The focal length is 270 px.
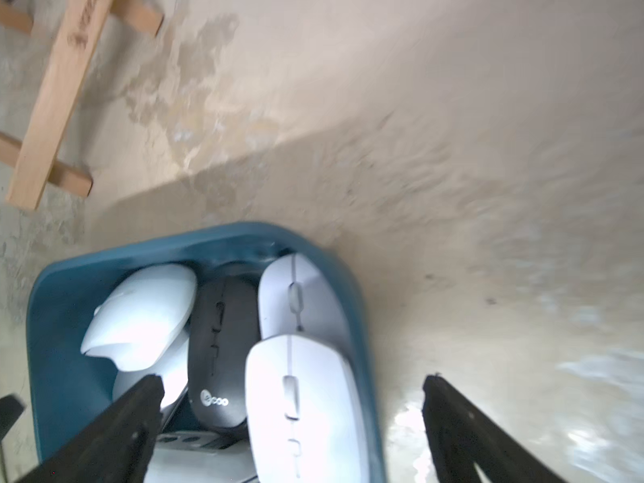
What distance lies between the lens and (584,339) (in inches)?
5.34

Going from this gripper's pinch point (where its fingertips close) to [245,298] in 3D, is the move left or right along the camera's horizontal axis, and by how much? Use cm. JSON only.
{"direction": "left", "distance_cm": 3.9}

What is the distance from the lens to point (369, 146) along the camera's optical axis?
0.534 feet

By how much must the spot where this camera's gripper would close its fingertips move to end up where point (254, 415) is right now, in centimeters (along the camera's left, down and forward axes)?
(2.4, 3.0, 3.6)

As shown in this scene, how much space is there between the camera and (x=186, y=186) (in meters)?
0.208

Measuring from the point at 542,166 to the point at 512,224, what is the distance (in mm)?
28

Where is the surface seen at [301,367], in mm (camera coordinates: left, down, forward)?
(10, 53, 124)

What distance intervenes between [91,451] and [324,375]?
8.3 centimetres

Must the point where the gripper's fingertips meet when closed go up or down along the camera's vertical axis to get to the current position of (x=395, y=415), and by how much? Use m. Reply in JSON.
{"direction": "down", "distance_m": 0.043}

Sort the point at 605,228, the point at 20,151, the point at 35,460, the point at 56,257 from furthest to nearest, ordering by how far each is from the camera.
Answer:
the point at 35,460 → the point at 56,257 → the point at 20,151 → the point at 605,228

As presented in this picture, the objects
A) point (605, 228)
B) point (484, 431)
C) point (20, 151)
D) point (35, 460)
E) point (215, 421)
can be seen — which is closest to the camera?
point (484, 431)

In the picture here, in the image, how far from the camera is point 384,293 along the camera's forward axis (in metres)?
0.162

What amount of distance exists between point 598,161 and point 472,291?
0.241 feet

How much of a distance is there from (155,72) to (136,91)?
26 millimetres

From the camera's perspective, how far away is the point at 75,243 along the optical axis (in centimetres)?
26.1

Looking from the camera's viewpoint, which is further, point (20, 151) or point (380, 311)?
point (20, 151)

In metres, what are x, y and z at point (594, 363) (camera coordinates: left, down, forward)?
(-0.119, 0.050, 0.135)

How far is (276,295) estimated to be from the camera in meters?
0.161

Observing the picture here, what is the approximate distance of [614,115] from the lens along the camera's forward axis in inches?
5.15

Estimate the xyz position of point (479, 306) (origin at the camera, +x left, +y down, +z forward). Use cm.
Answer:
(-7.9, 3.1, 14.8)

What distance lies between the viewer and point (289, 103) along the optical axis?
178mm

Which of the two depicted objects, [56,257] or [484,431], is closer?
[484,431]

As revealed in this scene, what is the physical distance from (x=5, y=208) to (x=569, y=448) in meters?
0.568

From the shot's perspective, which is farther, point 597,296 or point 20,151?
point 20,151

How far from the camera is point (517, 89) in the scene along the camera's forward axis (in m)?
0.141

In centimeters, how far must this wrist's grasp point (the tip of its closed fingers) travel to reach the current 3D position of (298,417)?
3.7

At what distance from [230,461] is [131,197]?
212 mm
